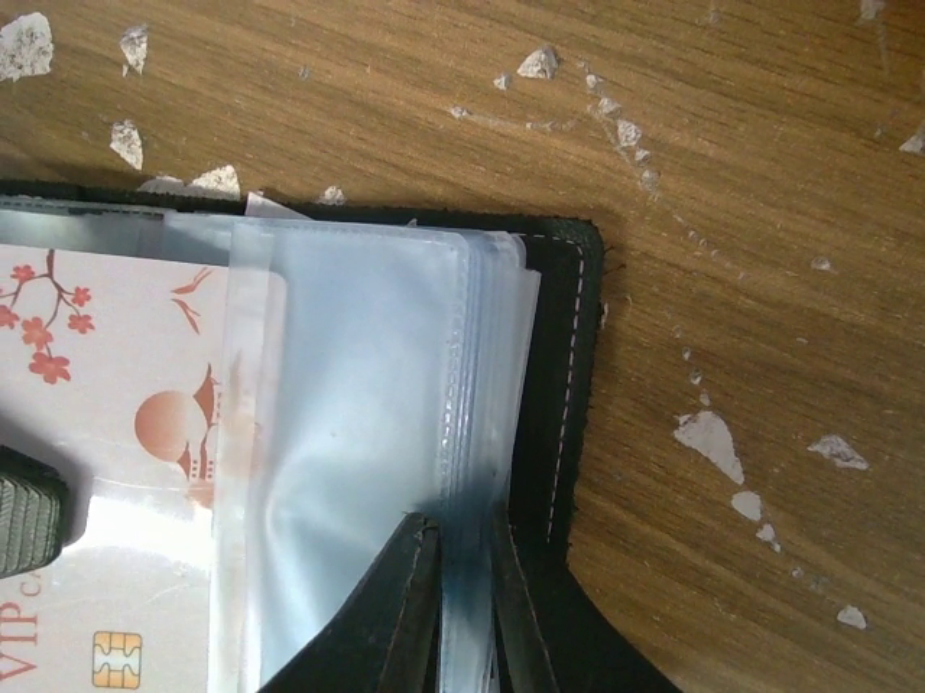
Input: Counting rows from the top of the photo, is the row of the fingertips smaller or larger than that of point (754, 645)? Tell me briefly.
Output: The row number is smaller for the fingertips.
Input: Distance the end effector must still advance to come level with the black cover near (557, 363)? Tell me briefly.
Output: About 0.012 m, forward only.
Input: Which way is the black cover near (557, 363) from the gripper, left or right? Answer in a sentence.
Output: For the black cover near (557, 363), it's right.
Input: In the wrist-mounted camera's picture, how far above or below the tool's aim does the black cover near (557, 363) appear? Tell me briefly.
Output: Target offset 0.028 m up.
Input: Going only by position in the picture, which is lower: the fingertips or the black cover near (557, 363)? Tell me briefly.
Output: The fingertips are lower in the picture.
